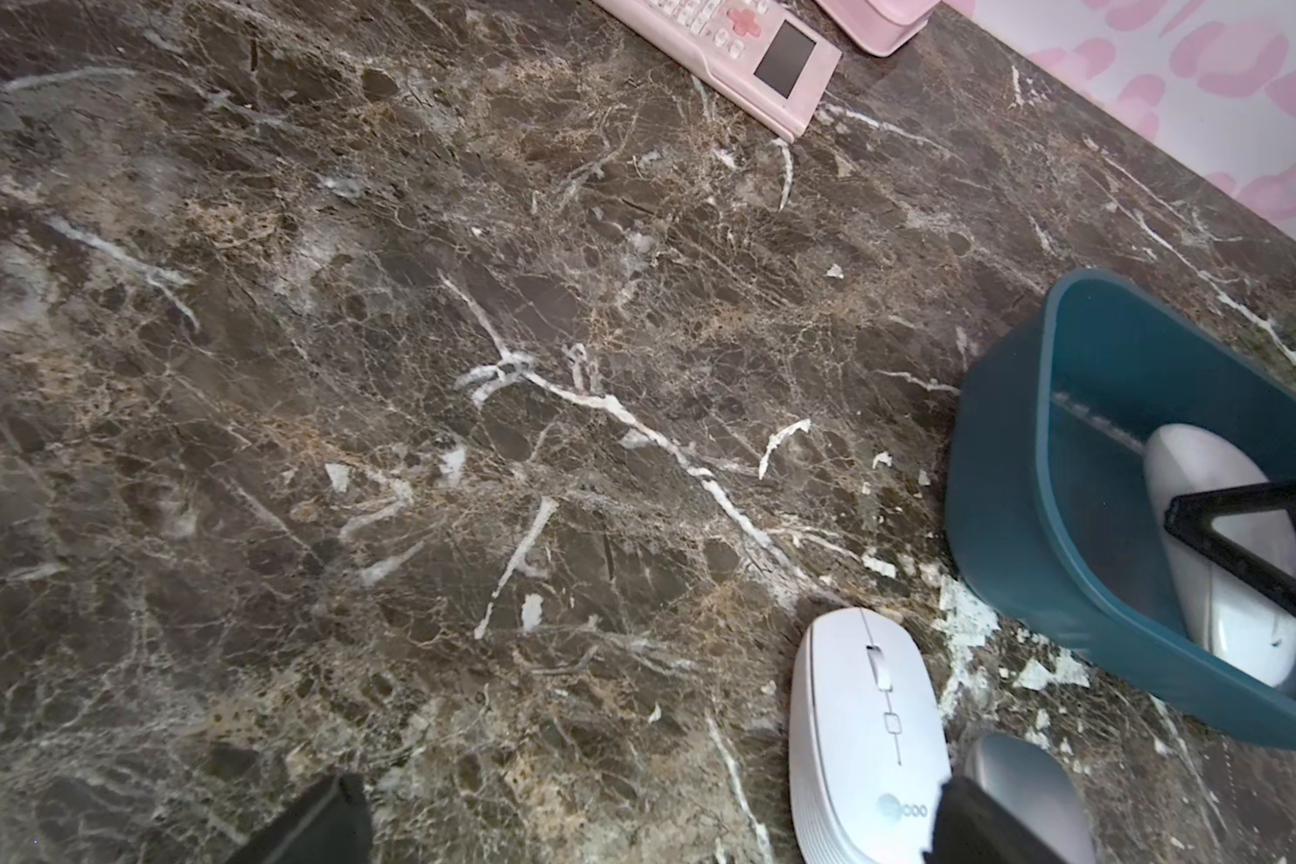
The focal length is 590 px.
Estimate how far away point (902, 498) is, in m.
0.28
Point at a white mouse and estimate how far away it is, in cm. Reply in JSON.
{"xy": [870, 753], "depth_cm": 21.0}
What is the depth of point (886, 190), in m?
0.35
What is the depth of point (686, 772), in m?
0.21
